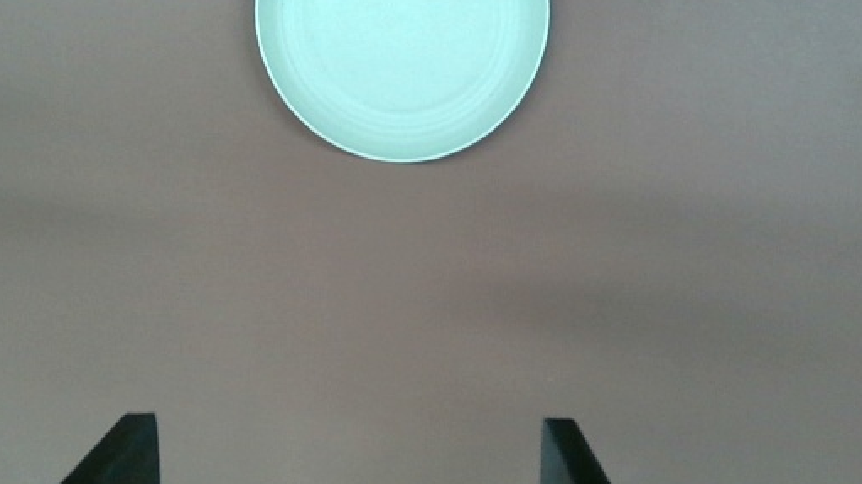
Input: As the gripper's camera sees it, which way, up or down, to aim at the pale green plate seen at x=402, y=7?
Output: up
Input: Depth reading at the pale green plate? Give it in inches. Roughly is fine. Digits only.
Output: 21
